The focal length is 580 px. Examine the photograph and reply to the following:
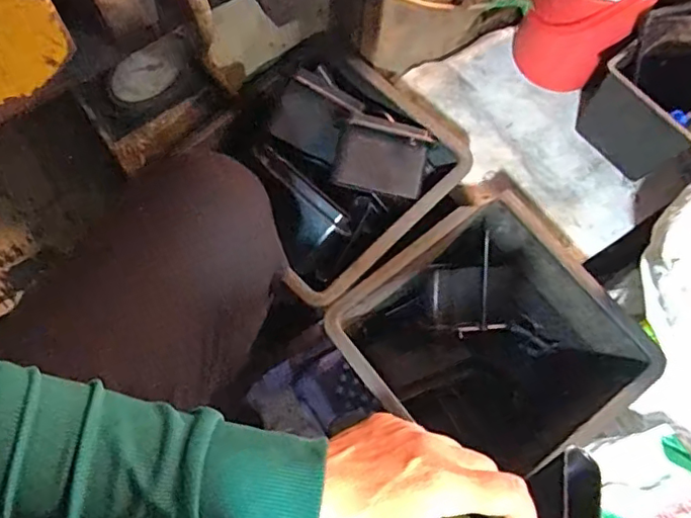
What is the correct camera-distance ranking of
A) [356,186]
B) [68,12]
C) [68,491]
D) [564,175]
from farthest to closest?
[564,175] > [356,186] > [68,12] > [68,491]

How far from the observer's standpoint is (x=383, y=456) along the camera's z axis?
328 mm

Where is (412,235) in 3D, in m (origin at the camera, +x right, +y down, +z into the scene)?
(0.073, -0.026, 0.642)

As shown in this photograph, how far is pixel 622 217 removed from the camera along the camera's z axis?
73.1 cm

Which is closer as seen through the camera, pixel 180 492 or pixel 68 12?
pixel 180 492

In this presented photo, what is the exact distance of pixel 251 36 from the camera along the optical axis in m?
0.668

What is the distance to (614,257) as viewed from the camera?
0.941m

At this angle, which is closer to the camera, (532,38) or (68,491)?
(68,491)

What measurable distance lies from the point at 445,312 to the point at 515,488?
1.262 ft

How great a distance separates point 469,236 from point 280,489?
0.463 meters

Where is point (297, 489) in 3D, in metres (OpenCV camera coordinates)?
(-0.026, 0.124, 0.311)

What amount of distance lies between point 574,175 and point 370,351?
0.337 meters

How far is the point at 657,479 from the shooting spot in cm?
77.5

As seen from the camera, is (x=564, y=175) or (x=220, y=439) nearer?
(x=220, y=439)

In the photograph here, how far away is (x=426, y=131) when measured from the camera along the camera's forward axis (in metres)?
0.667

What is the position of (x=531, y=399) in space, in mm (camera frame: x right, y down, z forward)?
(231, 175, 740)

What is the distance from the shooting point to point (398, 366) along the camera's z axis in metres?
0.695

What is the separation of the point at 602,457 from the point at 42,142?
857 mm

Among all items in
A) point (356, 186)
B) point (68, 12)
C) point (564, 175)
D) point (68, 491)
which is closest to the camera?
point (68, 491)

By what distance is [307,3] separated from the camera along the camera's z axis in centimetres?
49.5

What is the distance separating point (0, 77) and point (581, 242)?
62.6 centimetres

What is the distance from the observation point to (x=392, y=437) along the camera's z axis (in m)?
0.342

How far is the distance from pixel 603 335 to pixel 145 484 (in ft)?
1.755
